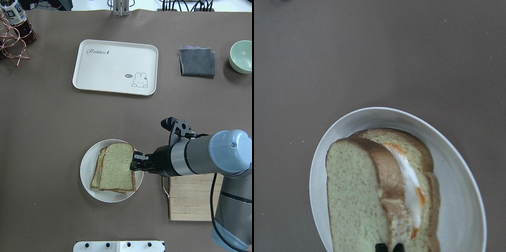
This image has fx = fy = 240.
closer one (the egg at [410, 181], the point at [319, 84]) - The egg at [410, 181].
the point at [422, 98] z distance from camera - 24.1 cm.
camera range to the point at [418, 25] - 23.9 cm.
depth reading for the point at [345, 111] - 29.7 cm.
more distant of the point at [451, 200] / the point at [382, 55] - The point at [382, 55].
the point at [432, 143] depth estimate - 22.3 cm.
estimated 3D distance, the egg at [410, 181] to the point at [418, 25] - 15.1 cm.
